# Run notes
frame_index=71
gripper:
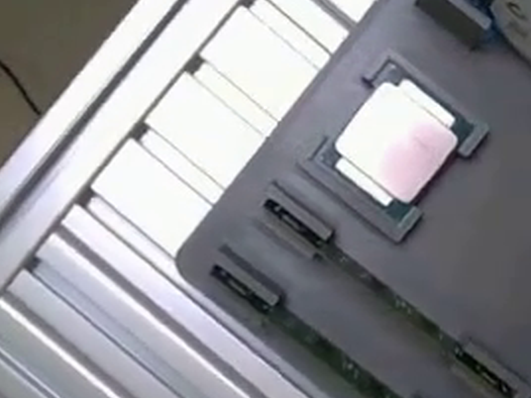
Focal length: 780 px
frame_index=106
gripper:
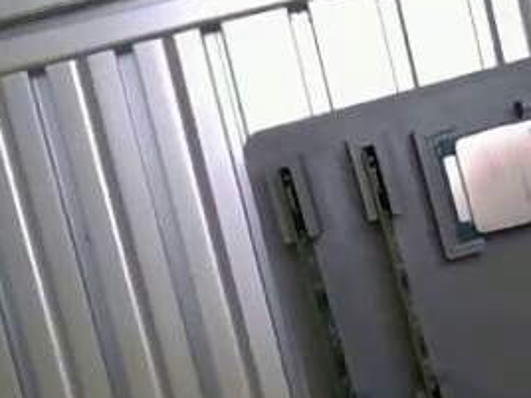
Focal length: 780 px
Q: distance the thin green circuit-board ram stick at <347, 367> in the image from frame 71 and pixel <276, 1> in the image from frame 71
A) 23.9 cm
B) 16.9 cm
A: B
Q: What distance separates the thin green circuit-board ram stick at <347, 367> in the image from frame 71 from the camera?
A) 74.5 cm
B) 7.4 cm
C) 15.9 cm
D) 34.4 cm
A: D
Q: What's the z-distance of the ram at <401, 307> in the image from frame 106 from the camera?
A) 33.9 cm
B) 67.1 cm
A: A
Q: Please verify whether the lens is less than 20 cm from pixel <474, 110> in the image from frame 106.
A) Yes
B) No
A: B
